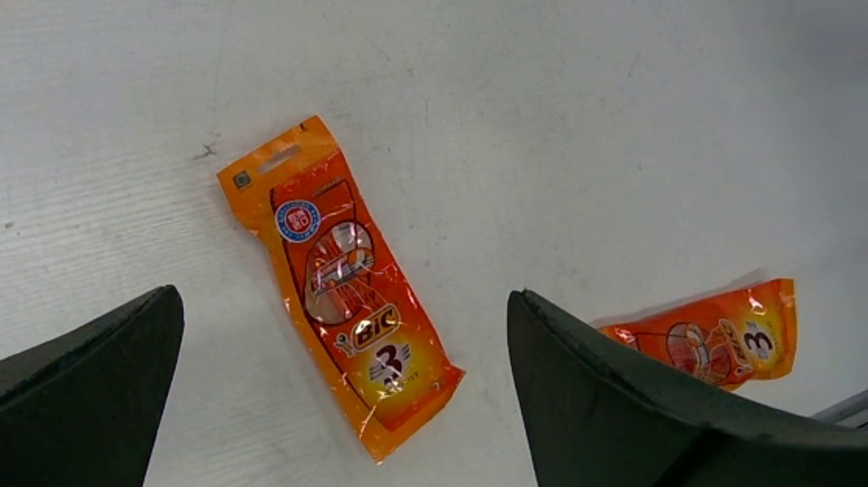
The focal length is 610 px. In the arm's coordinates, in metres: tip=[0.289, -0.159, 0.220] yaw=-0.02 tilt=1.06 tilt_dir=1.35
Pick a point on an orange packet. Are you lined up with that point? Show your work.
Orange packet: at (355, 308)
Where the gripper would land if it went straight down: (241, 308)
Gap right in the picture ~ 0.062 m
Gap up in the picture ~ 0.000 m
Picture right, in the arm's axes = (cos(yaw), sin(yaw)) = (cos(-0.02), sin(-0.02)) = (1.000, -0.020)
Picture up, in the arm's axes = (-sin(yaw), cos(yaw)) = (0.020, 1.000)
Move = gap right * picture right + gap up * picture up = 0.062 * (1.000, -0.020) + 0.000 * (0.020, 1.000) = (0.062, -0.001) m
Goal = tip + move = (0.289, -0.159) + (0.062, -0.001) = (0.351, -0.160) m
Distance to move = sqrt(0.062**2 + (-0.001)**2) = 0.062 m
Lined up (within 0.02 m)? 0.062 >= 0.02, so no
